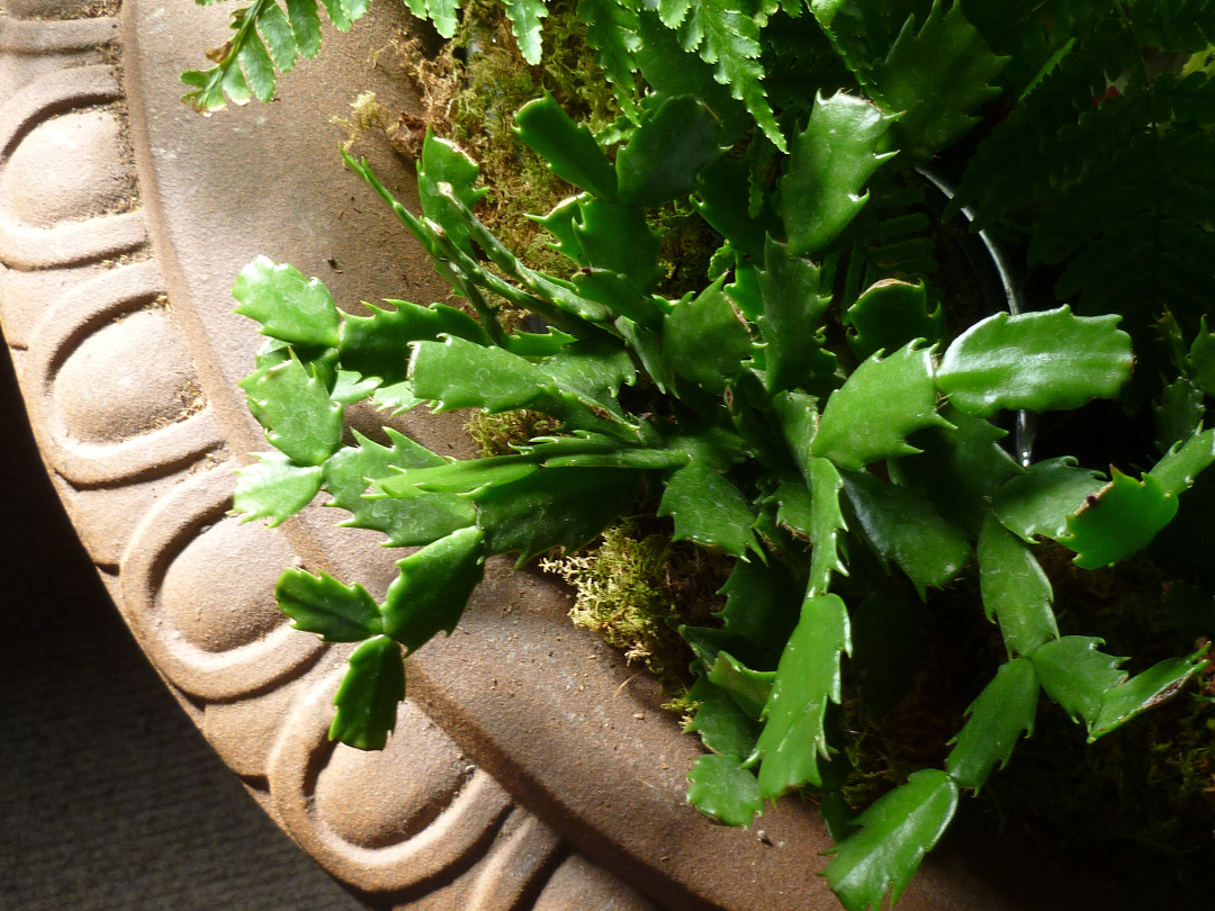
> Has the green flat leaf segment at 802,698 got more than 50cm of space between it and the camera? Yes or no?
No.
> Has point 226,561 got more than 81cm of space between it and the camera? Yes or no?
No.
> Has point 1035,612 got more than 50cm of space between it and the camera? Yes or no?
No.
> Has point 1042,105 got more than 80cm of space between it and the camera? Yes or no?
No.
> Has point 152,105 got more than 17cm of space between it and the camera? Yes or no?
Yes.
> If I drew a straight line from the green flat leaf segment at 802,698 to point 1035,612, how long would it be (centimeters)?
6.1cm.
